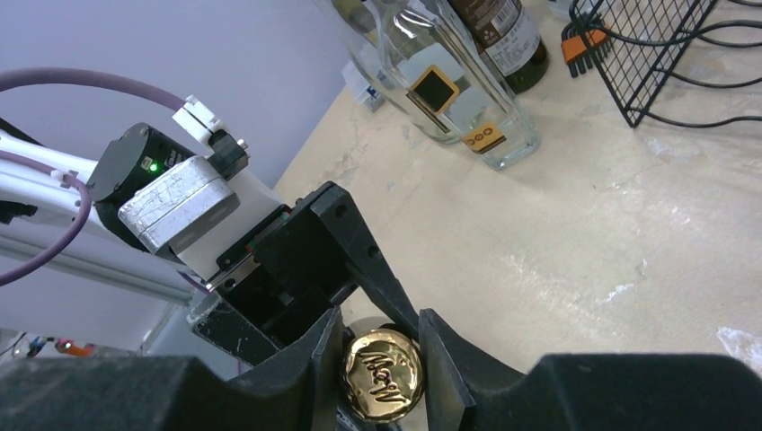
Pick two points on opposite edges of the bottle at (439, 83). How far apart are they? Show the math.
Actual size ≈ 6.8 cm
Edges: (414, 101), (478, 56)
Size in pixels = √((478 − 414)² + (101 − 56)²) = 78 px
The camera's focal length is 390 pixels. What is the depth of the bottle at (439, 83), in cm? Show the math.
Distance = focal length × actual size ÷ size in pixels = 390 × 6.8 ÷ 78 = 34.0 cm
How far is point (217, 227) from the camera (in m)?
0.198
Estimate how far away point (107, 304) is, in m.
0.962
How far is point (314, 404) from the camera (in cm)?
7.5
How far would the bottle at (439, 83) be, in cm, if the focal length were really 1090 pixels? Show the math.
Distance = focal length × actual size ÷ size in pixels = 1090 × 6.8 ÷ 78 = 95.0 cm
